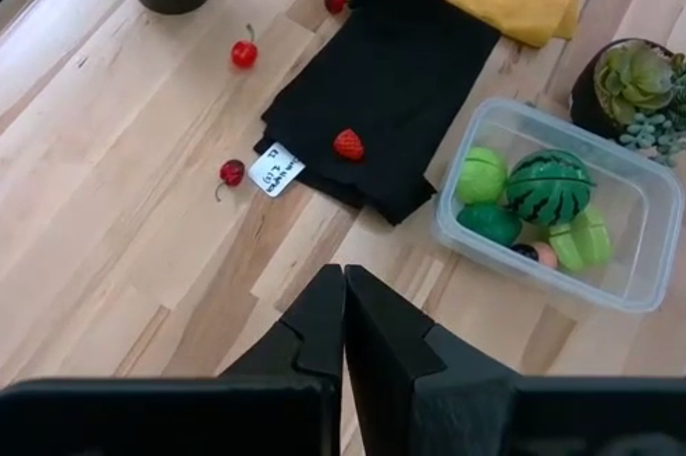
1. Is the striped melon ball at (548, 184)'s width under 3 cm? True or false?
False.
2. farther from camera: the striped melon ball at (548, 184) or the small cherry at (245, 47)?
The small cherry.
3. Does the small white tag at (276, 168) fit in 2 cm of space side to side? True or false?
False.
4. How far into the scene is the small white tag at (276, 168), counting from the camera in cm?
41.1 cm.
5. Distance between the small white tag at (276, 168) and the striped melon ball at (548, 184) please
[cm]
22.4 cm.
